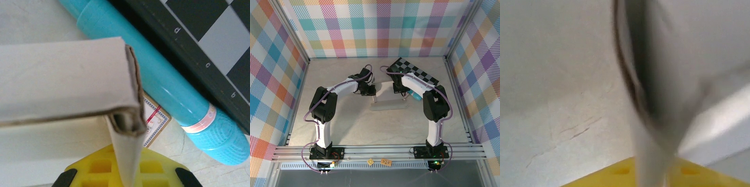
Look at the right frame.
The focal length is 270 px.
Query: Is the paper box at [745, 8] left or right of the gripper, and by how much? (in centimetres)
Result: 5.0 centimetres to the right
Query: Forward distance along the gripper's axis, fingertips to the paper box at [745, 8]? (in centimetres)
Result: 7.7 centimetres
